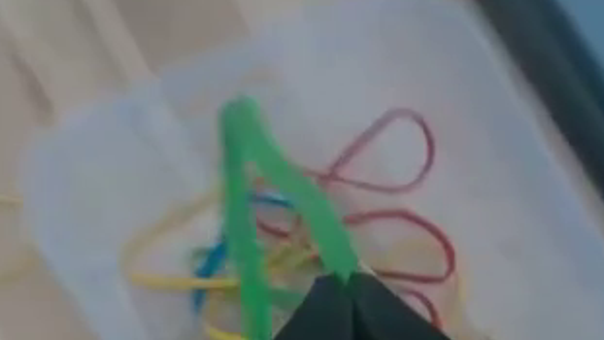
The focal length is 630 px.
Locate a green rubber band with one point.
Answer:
(257, 226)

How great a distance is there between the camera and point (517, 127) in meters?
0.28

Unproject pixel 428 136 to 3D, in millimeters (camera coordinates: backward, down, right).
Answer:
(-274, -14, 53)

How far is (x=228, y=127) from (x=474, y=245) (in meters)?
0.11

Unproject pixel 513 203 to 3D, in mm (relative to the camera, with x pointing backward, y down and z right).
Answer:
(-272, 14, 89)

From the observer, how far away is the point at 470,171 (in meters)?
0.27

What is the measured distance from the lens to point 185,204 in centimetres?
24.4

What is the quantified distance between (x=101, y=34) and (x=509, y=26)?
0.18 m

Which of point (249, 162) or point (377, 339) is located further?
point (249, 162)

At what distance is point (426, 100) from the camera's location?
279 millimetres

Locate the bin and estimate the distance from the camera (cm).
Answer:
(564,255), 26.9 cm

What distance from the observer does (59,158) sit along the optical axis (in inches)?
9.48

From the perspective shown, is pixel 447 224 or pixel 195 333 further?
pixel 447 224

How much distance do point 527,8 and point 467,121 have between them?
6.6 cm

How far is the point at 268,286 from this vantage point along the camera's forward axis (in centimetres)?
23.6

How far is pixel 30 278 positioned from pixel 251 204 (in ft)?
0.29

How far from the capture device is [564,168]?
0.28 metres

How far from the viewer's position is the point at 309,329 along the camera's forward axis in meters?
0.08

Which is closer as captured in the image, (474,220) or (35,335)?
(35,335)
